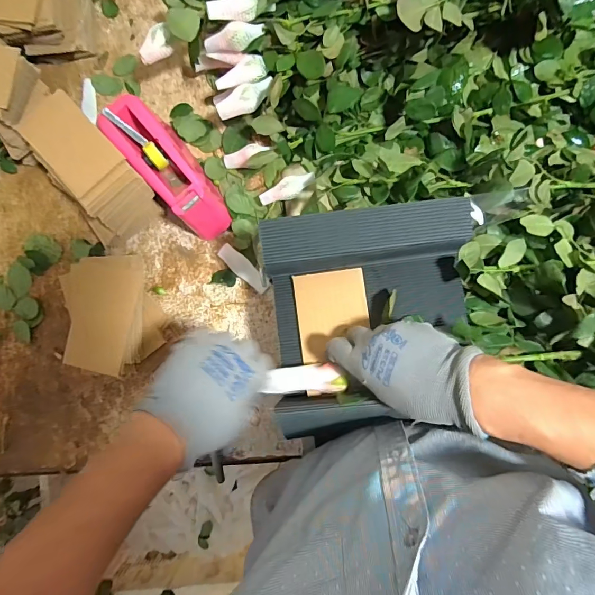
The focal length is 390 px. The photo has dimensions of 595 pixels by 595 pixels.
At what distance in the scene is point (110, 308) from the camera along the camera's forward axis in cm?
51.6

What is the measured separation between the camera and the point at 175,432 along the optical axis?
314mm

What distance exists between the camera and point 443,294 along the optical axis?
43.7cm

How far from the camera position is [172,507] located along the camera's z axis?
3.788 ft

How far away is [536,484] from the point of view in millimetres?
293

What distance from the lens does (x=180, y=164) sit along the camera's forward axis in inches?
20.88

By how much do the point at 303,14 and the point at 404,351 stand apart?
1.427 feet

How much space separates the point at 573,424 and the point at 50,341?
0.66 m

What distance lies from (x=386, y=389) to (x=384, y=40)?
1.466 ft

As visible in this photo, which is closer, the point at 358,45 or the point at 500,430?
the point at 500,430

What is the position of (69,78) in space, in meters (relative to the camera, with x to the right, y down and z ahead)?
(-0.366, -0.352, 0.613)

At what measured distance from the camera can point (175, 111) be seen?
610 millimetres

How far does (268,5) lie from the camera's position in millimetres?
481

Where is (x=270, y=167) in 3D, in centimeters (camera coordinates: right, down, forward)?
(-4.2, -19.7, 59.1)

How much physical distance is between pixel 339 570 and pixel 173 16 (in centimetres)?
58.8

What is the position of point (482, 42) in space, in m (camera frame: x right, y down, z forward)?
(0.261, -0.363, 0.555)

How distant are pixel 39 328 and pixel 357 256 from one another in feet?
1.67

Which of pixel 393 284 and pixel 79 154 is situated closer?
pixel 393 284

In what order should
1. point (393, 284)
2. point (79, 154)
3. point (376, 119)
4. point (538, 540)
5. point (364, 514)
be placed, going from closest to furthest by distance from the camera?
point (538, 540), point (364, 514), point (393, 284), point (79, 154), point (376, 119)

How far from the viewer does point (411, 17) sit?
439mm

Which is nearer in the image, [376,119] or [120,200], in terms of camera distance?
[120,200]

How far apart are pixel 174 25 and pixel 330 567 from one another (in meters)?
0.58

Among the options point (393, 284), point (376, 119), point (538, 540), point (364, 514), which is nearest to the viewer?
point (538, 540)
